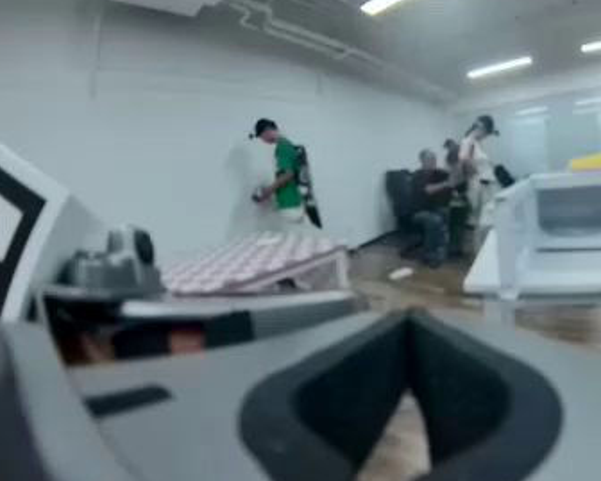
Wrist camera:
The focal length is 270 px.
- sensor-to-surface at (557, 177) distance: 1.8 feet
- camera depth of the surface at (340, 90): 12.0 feet
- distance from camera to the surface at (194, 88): 8.9 feet
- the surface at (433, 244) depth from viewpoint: 8.9 feet
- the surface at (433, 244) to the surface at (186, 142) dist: 9.3 feet
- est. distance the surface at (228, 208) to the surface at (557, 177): 9.8 feet
